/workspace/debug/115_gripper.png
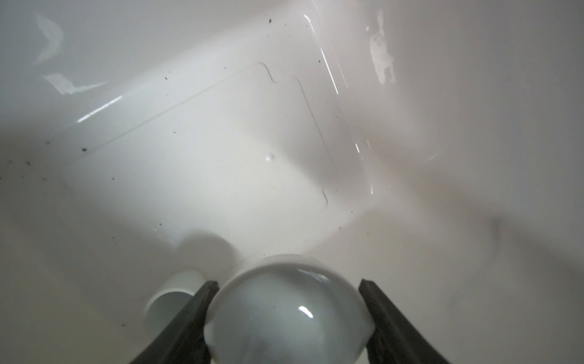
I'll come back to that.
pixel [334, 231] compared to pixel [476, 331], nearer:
pixel [476, 331]
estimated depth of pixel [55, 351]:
17.7 cm
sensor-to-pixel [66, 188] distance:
15.5 cm
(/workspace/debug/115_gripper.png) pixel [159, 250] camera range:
17.9 cm
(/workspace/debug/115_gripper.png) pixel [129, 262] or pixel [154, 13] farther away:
pixel [129, 262]
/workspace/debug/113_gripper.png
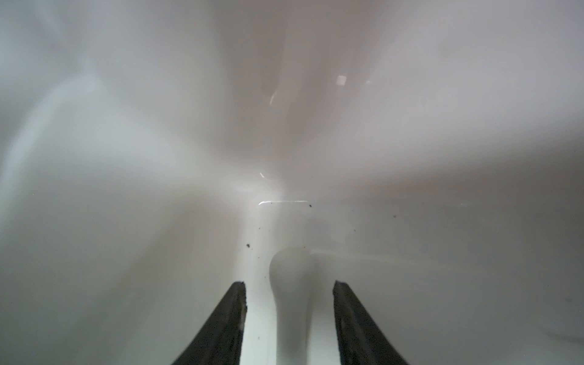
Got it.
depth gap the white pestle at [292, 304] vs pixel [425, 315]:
2.3 cm
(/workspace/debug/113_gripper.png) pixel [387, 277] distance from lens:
10.8 cm
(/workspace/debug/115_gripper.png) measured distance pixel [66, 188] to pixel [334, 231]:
22.9 cm
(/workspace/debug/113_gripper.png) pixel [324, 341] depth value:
11.3 cm
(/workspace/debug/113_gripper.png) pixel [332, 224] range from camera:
12.4 cm
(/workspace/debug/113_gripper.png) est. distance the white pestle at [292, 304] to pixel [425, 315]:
6.8 cm
